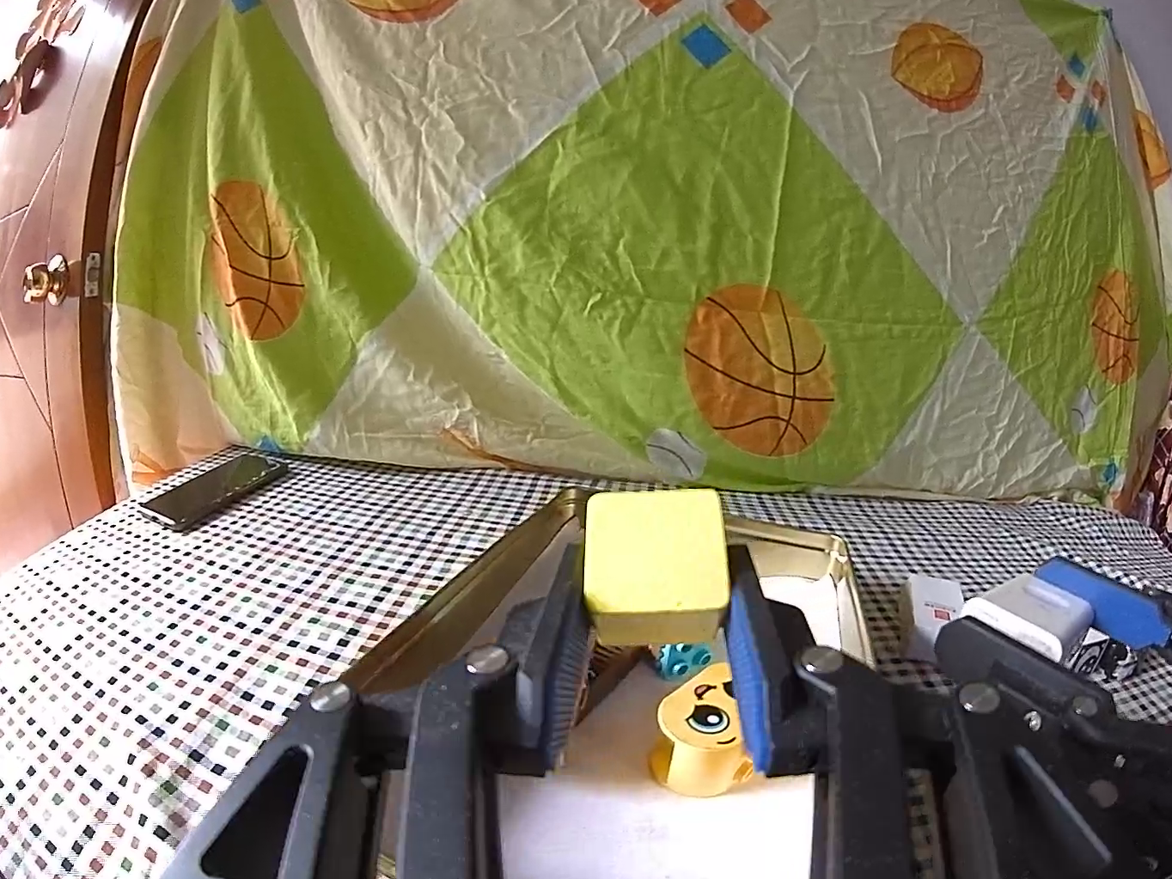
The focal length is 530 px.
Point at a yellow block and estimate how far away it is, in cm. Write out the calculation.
Position in the image: (653, 547)
Edge pixels: (652, 491), (658, 643)
Span in pixels = √((658 − 652)² + (643 − 491)²) = 152 px
True span ≈ 3.3 cm
Distance from the camera = focal length × true span / span in pixels = 530 × 3.3 / 152 = 11.5 cm
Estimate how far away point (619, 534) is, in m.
0.108
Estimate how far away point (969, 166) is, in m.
0.449
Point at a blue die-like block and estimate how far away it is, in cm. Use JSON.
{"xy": [677, 660], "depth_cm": 24.4}
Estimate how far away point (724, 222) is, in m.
0.438
